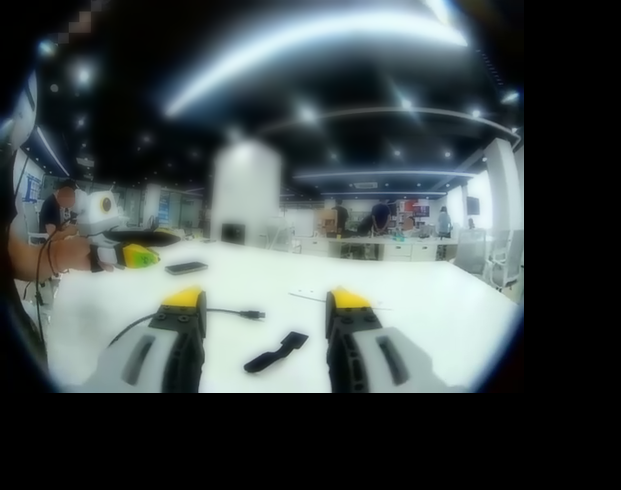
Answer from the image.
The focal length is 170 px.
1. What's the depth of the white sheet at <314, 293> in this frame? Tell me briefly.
The depth is 0.43 meters.
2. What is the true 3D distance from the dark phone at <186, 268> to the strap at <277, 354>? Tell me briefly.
Straight line: 0.48 meters.
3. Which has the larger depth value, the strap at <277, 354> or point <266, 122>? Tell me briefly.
Point <266, 122> sits farther back.
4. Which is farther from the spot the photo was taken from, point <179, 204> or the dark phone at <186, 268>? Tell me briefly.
Farther: point <179, 204>
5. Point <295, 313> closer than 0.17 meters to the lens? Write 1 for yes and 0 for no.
0
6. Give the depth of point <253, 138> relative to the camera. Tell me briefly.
3.44 meters from the camera.
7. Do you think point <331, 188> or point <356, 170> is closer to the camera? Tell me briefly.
That would be point <356, 170>.
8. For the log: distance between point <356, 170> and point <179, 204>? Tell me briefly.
The distance is about 5.71 meters.
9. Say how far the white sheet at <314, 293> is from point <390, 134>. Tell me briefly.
Somewhere around 3.88 meters.
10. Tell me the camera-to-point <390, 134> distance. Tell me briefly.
It's 2.68 meters away.
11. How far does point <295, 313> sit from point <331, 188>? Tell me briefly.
Approximately 5.72 meters.
